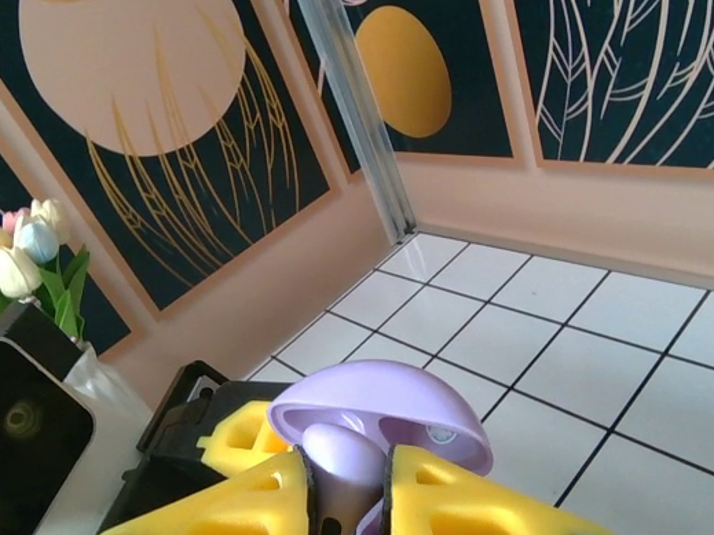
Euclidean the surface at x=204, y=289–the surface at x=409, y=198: 14.1 in
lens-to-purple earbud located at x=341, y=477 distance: 3.4 in
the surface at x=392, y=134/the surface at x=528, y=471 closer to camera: the surface at x=528, y=471
